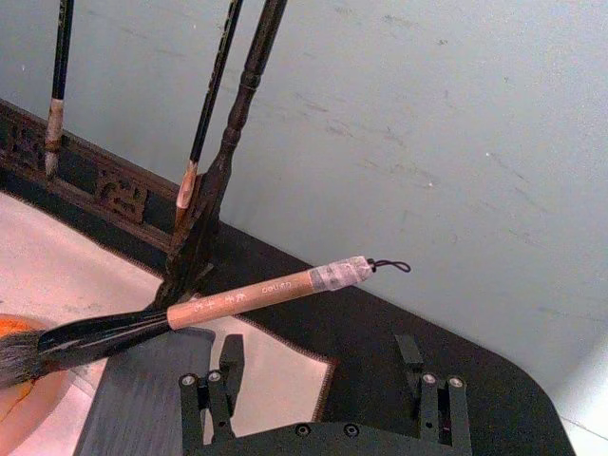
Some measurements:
The spot at <224, 224> appears at a camera distance of 497 millimeters.
Between the spot at <250, 357> and the brush at pixel <238, 299>, the one that comes first in depth is the brush at pixel <238, 299>.
Relative to the camera, the spot at <71, 219> sits at a depth of 375 millimeters.
Along the camera's viewing axis, the spot at <439, 48> is 366 millimeters out.
The straight-line distance between the brush at pixel <238, 299> and the spot at <168, 413> is 77 millimeters.
Behind the spot at <168, 413>, at a greater camera distance, sits the spot at <204, 169>, by 276 millimeters.
Looking through the camera, the spot at <522, 379> is about 426 millimeters away.
